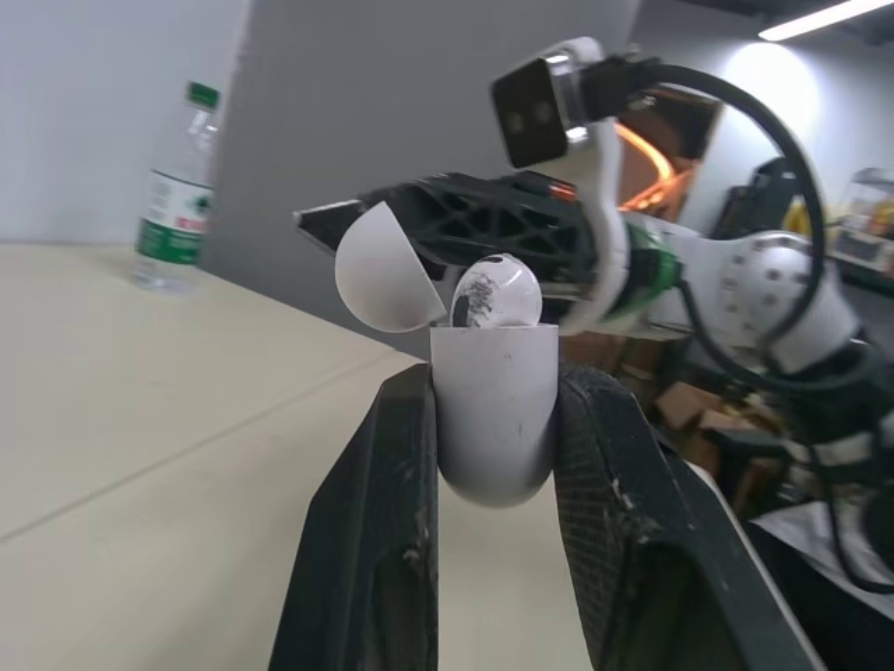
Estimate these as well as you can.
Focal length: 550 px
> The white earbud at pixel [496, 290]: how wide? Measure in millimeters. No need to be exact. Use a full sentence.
The white earbud at pixel [496, 290] has a width of 14 millimetres.
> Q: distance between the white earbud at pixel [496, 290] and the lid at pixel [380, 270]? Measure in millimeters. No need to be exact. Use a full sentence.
A straight line from the white earbud at pixel [496, 290] to the lid at pixel [380, 270] would be 28 millimetres long.
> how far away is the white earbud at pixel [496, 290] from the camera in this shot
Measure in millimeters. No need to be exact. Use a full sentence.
The camera sees the white earbud at pixel [496, 290] at a depth of 85 millimetres.
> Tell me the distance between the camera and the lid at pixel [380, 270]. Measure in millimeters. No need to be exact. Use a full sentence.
The lid at pixel [380, 270] is at a depth of 104 millimetres.
